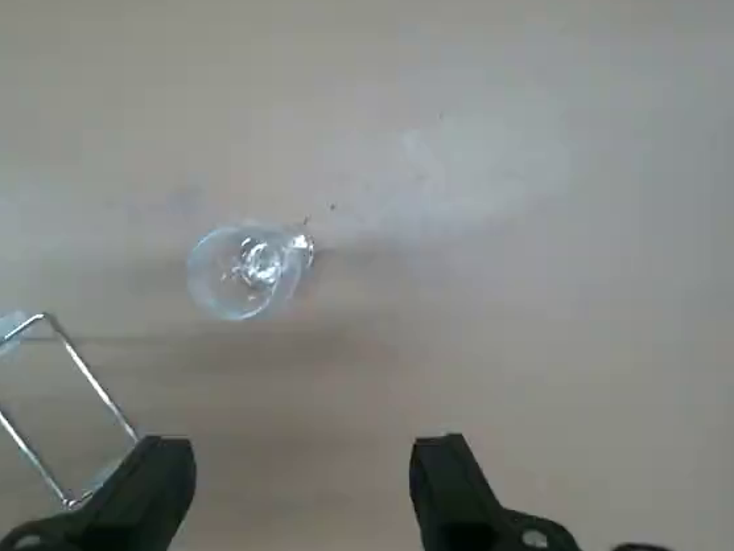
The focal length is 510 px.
Moving the holder at 44,403 horizontally to reach the goblet: right or left?
Right.

Where is the goblet vertically in the frame compared to the holder at 44,403, up or down?
Up.

Given a maximum jaw aperture of 5.2 cm, is the goblet too wide to be grasped between the jaws?
Yes.

